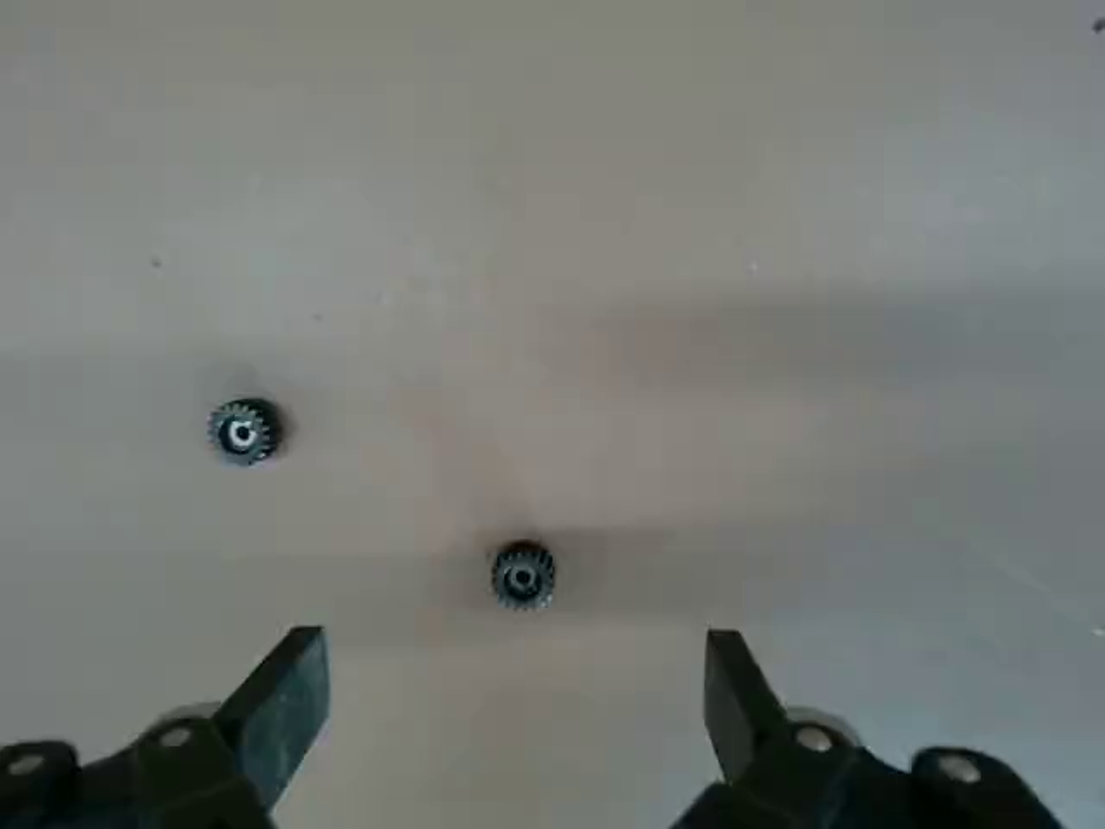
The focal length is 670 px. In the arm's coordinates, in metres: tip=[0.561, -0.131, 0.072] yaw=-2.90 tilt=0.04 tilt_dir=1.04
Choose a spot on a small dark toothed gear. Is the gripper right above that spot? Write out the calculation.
Small dark toothed gear: at (524, 570)
Where the gripper would land: (541, 535)
Error right in the picture ≈ -0.006 m
Error up in the picture ≈ -0.011 m
Picture right, in the arm's axes = (cos(yaw), sin(yaw)) = (cos(-2.90), sin(-2.90)) = (-0.971, -0.239)
Picture up, in the arm's axes = (-sin(yaw), cos(yaw)) = (0.239, -0.971)
Move = error right × picture right + error up × picture up = -0.006 × (-0.971, -0.239) + (-0.011) × (0.239, -0.971) = (0.003, 0.012) m
Goal = tip + move = (0.561, -0.131) + (0.003, 0.012) = (0.564, -0.119) m
Length of the move = √(0.003² + 0.012²) = 0.012 m
Lined up (within 0.02 m)? 0.012 < 0.02, so yes
